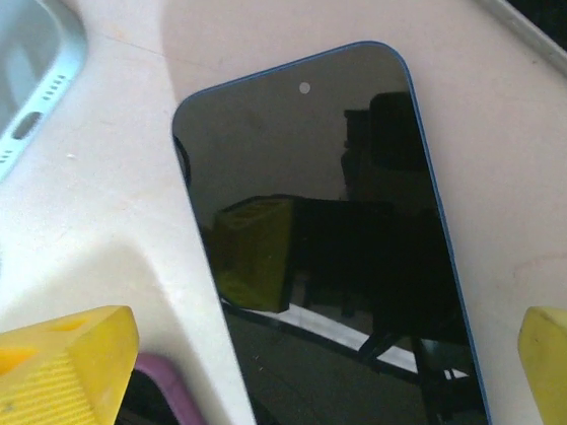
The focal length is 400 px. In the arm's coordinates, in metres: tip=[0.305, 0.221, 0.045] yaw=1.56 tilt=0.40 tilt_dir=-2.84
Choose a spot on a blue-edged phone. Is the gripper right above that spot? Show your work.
Blue-edged phone: at (325, 244)
Where the gripper would land: (338, 289)
Error right in the image ≈ -0.004 m
Error up in the image ≈ 0.013 m
Image right, in the arm's axes = (cos(yaw), sin(yaw)) = (cos(1.56), sin(1.56)) = (0.011, 1.000)
Image up, in the arm's axes = (-sin(yaw), cos(yaw)) = (-1.000, 0.011)
Move = error right · image right + error up · image up = -0.004 · (0.011, 1.000) + 0.013 · (-1.000, 0.011) = (-0.013, -0.004) m
Goal = tip + move = (0.305, 0.221) + (-0.013, -0.004) = (0.292, 0.217) m
Length of the move = √((-0.013)² + (-0.004)²) = 0.014 m
Lined up (within 0.02 m)? 0.014 < 0.02, so yes
